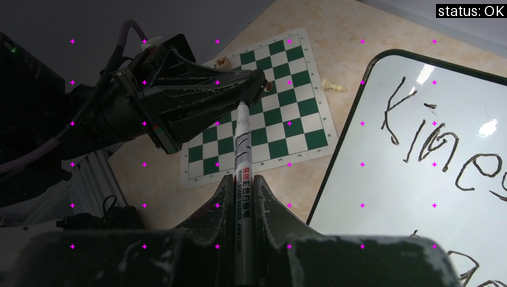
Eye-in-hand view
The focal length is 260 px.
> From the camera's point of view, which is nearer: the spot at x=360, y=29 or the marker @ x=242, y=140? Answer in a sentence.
The marker @ x=242, y=140 is closest.
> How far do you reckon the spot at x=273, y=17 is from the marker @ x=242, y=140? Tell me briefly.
Somewhere around 606 mm.
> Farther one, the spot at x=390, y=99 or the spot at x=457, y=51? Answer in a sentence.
The more distant is the spot at x=457, y=51.
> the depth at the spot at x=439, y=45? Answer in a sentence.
The depth is 475 mm.
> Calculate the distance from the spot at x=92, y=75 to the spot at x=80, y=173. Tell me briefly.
271 mm or so.
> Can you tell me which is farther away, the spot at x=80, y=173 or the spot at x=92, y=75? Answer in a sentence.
The more distant is the spot at x=80, y=173.
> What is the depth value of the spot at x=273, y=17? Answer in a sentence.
I'd say 661 mm.
